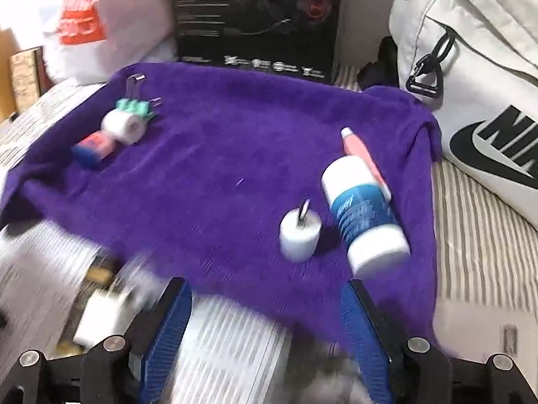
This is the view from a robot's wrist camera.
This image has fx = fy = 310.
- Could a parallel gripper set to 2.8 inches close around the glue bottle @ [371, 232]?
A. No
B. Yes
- B
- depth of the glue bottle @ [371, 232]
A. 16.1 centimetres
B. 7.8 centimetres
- A
